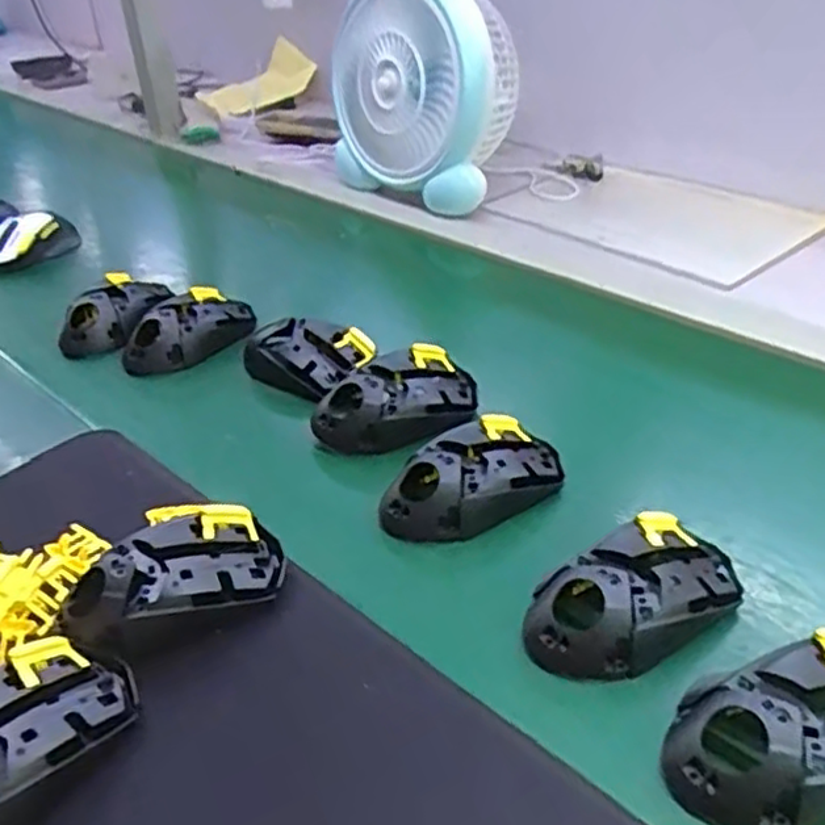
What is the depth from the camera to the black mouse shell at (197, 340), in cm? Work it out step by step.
Edges: (123, 367), (248, 304)
Physical size across the view ≈ 11.5 cm
Size in the image = sqrt((248 - 123)^2 + (367 - 304)^2) = 140 px
Focal length ≈ 830 px
Distance from the camera = focal length * physical size / size in the image = 830 * 11.5 / 140 = 68.2 cm
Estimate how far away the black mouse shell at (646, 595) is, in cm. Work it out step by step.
Edges: (539, 667), (715, 545)
Physical size across the view ≈ 10.8 cm
Size in the image = sqrt((715 - 539)^2 + (667 - 545)^2) = 214 px
Distance from the camera = focal length * physical size / size in the image = 830 * 10.8 / 214 = 41.9 cm
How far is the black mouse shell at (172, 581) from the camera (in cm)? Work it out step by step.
Edges: (61, 613), (285, 557)
Physical size across the view ≈ 12.0 cm
Size in the image = sqrt((285 - 61)^2 + (613 - 557)^2) = 231 px
Distance from the camera = focal length * physical size / size in the image = 830 * 12.0 / 231 = 43.1 cm
